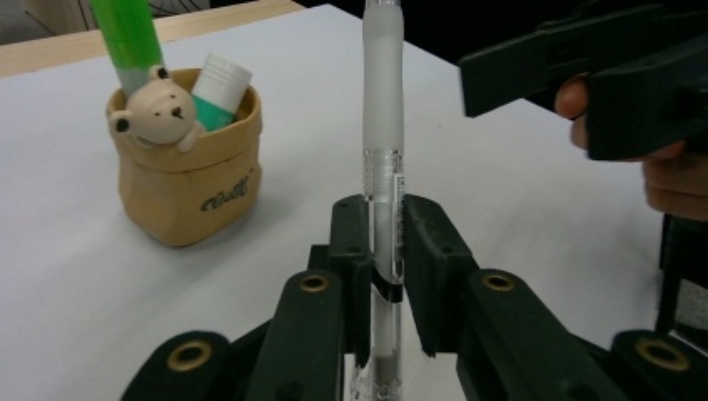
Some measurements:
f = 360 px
From the camera, how far is the pen seen at (381, 167)? Answer in a sentence.
Answer: Looking through the camera, the pen seen at (381, 167) is about 85 millimetres away.
From the camera, how far is the pot seen at (189, 162)? Answer in a sentence.
Answer: Looking through the camera, the pot seen at (189, 162) is about 179 millimetres away.
From the camera, how far is point (368, 254)? Answer in a sentence.
Answer: Looking through the camera, point (368, 254) is about 74 millimetres away.
From the camera, how far is point (268, 114)? Answer in a sentence.
Answer: Looking through the camera, point (268, 114) is about 332 millimetres away.
